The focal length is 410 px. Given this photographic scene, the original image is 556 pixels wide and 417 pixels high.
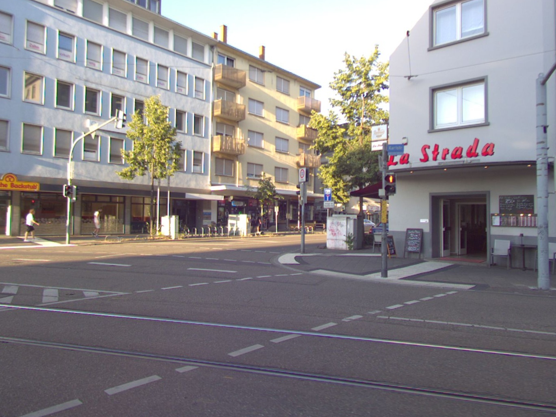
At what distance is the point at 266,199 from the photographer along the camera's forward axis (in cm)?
3291

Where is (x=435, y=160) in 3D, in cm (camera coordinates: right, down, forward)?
(536, -160, 1389)

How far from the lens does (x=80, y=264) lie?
41.3ft

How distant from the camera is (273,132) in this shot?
41.1 metres

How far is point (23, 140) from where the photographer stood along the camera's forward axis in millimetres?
23900

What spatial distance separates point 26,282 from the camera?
29.1ft

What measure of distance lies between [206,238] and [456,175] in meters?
18.4

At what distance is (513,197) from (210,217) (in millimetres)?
25183

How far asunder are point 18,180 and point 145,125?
9.58 meters

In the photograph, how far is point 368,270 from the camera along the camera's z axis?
1274 cm

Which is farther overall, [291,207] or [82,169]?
[291,207]

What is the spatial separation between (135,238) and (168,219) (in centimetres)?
367

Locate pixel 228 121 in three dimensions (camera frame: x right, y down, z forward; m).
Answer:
(-4.51, -7.62, 36.29)

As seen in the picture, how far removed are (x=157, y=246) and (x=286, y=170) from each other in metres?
22.6

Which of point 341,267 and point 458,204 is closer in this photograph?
point 341,267

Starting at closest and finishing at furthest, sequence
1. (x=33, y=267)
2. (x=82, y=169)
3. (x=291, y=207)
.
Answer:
1. (x=33, y=267)
2. (x=82, y=169)
3. (x=291, y=207)

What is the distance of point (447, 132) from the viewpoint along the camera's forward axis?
14954 mm

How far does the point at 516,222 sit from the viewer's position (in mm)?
13415

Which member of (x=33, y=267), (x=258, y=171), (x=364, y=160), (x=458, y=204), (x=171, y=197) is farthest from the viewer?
(x=258, y=171)

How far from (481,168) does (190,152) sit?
79.6 ft

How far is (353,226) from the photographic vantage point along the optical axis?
1921 centimetres

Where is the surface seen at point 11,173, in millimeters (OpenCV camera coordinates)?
(-15600, -2019, 23245)

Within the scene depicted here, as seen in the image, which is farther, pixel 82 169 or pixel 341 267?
pixel 82 169
